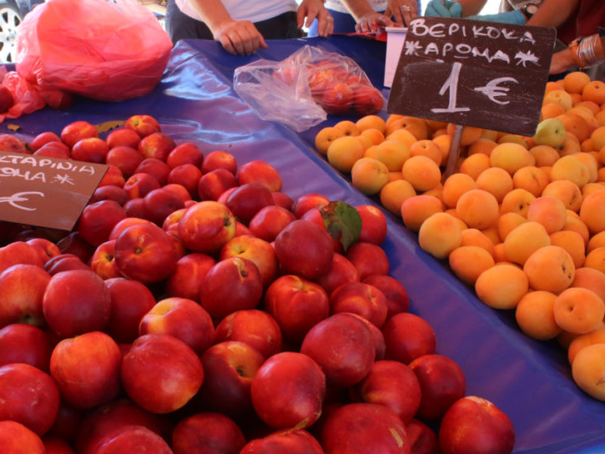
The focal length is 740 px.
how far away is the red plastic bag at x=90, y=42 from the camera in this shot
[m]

1.310 metres

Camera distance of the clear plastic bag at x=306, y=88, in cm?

131.7 centimetres

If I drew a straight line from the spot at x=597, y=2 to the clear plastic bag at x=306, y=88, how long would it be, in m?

0.710 metres

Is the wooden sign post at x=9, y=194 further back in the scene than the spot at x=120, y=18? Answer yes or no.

no

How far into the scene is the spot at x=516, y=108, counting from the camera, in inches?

40.1 inches

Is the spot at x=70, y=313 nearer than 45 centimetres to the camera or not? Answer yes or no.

no

